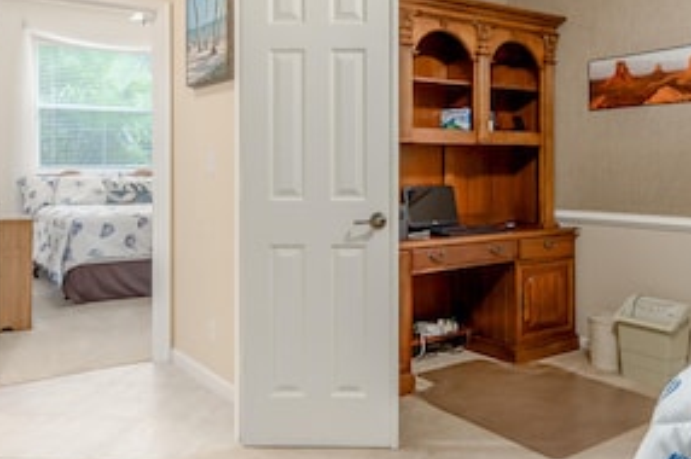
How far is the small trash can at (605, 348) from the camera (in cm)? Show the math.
Endpoints: (602, 314), (604, 373)
Actual span ~ 32.6 cm
Apparent span = sqrt((604 - 602)**2 + (373 - 314)**2) = 59 px
Focal length ~ 710 px
Depth = focal length * actual span / apparent span = 710 * 32.6 / 59 = 392.3 cm
